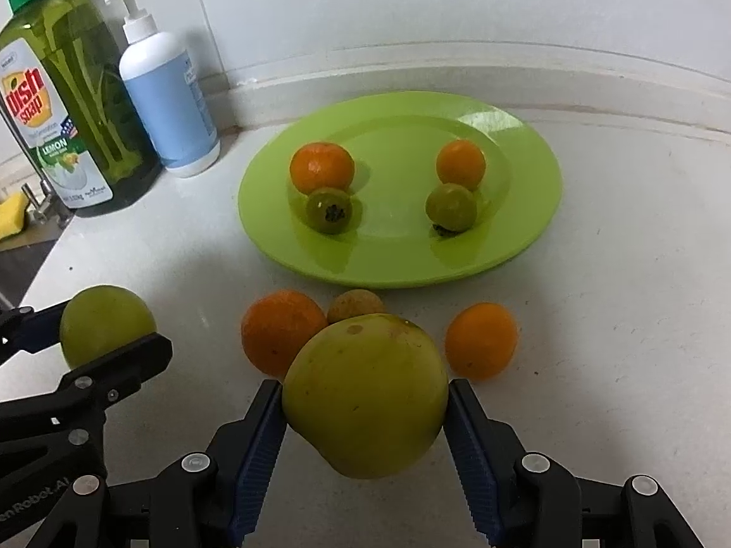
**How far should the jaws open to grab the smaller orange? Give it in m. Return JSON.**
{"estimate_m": 0.032}

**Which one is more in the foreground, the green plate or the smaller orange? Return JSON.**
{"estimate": "smaller orange"}

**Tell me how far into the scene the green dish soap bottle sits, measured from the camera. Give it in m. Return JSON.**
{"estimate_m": 0.221}

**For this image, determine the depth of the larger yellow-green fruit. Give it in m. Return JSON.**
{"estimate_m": 0.096}

